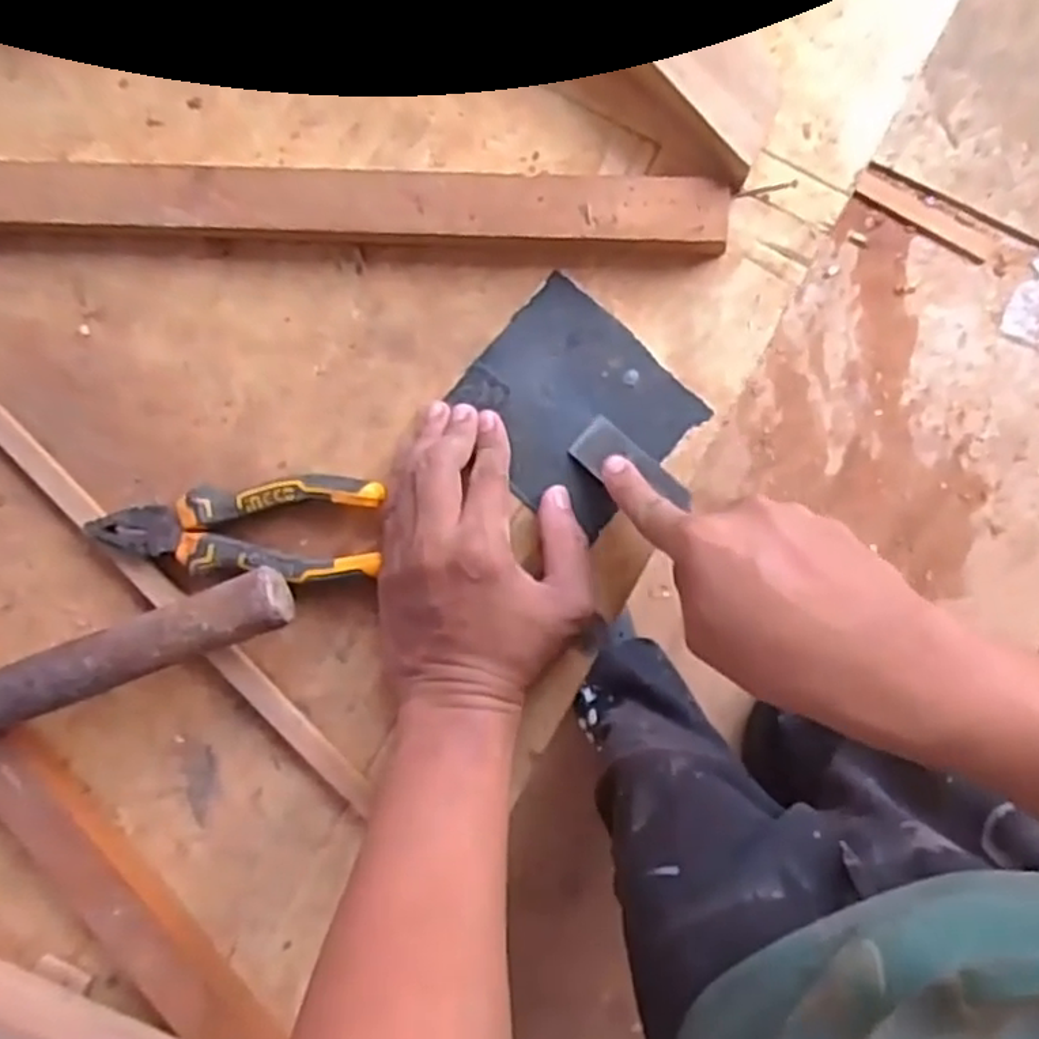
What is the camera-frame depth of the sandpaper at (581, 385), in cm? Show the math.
Edge pixels: (511, 318), (664, 461)
True size across the view ≈ 11.1 cm
Size in pixels = sqrt((664 - 511)^2 + (461 - 318)^2) = 209 px
Focal length ≈ 840 px
Distance = focal length * true size / size in pixels = 840 * 11.1 / 209 = 44.6 cm
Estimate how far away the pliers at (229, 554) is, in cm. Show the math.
Edge pixels: (83, 529), (385, 499)
True size across the view ≈ 16.3 cm
Size in pixels = sqrt((385 - 83)^2 + (529 - 499)^2) = 303 px
Distance = focal length * true size / size in pixels = 840 * 16.3 / 303 = 45.2 cm
